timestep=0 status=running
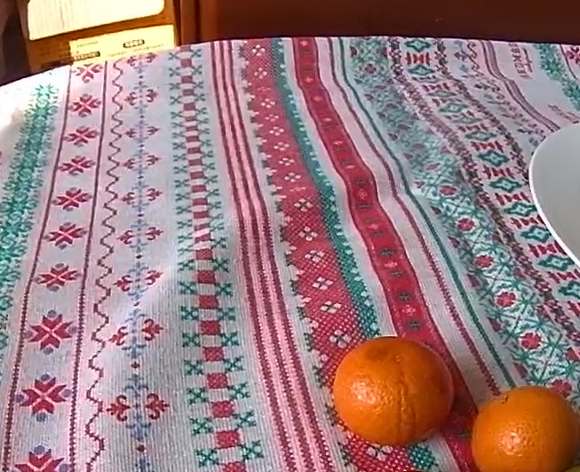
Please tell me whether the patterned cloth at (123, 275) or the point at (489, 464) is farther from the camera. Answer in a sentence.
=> Out of the patterned cloth at (123, 275) and the point at (489, 464), the one further from the camera is the patterned cloth at (123, 275).
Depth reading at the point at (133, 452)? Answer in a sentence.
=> The point at (133, 452) has a depth from the camera of 17.8cm.
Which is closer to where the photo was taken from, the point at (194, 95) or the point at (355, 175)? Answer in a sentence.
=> For the point at (194, 95) versus the point at (355, 175), closer to the camera is the point at (355, 175).
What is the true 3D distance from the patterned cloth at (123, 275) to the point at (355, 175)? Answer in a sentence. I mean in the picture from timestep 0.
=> From the patterned cloth at (123, 275) to the point at (355, 175) it is 11.2cm.
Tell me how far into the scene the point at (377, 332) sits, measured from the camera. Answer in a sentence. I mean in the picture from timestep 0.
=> The point at (377, 332) is at a depth of 22.0cm.
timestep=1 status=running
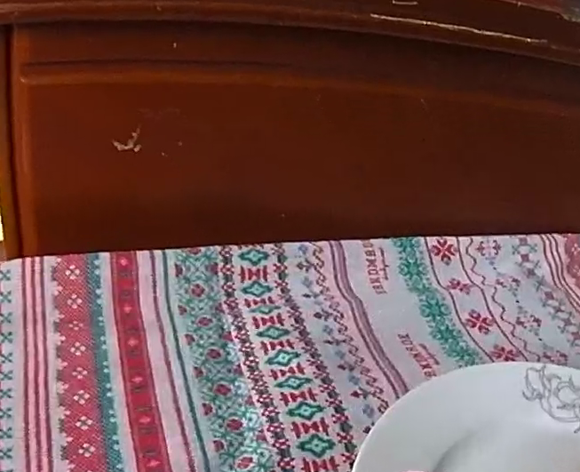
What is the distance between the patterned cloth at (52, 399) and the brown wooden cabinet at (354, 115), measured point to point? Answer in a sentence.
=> The actual distance between the patterned cloth at (52, 399) and the brown wooden cabinet at (354, 115) is close to 21.1cm.
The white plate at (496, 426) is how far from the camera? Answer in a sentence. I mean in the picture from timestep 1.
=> The distance between the lens and the white plate at (496, 426) is 28.5cm.
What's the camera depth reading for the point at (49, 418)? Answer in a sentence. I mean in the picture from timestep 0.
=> Measured from the camera, the point at (49, 418) is 19.0cm away.
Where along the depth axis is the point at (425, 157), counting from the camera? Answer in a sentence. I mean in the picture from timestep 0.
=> In camera coordinates, the point at (425, 157) has a depth of 31.0cm.
